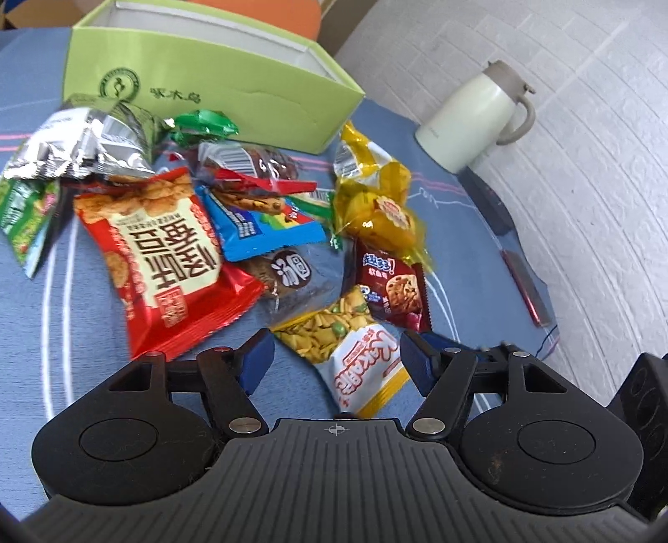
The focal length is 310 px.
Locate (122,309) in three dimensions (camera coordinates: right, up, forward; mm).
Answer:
(-120, -25, 138)

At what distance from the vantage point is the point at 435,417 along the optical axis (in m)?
0.064

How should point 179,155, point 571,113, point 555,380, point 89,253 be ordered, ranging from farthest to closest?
point 571,113 > point 179,155 > point 89,253 > point 555,380

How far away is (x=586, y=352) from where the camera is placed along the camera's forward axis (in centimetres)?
45.9

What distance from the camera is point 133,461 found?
42 mm

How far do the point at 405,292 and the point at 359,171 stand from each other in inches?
5.33

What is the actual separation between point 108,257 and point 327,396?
5.91 inches

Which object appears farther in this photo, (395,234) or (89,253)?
(395,234)

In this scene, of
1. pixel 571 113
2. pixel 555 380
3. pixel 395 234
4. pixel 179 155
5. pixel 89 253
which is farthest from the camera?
pixel 571 113

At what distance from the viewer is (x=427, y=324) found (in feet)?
0.801

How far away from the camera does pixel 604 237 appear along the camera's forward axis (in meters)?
0.436

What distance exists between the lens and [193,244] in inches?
6.25

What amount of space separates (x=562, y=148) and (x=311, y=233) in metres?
0.595

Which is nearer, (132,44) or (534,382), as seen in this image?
(534,382)

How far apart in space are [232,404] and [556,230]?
0.649 metres

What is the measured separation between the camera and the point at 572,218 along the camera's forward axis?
488 mm

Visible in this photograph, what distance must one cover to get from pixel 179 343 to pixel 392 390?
0.128 meters

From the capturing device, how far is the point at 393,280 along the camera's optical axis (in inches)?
9.53

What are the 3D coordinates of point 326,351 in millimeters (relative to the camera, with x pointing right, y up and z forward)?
(-9, -50, 173)

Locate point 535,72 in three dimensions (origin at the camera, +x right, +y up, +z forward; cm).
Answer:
(43.6, 43.0, 50.4)

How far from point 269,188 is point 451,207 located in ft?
1.261

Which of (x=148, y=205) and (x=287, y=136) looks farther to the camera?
(x=287, y=136)

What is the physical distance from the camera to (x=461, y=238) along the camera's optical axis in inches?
17.21
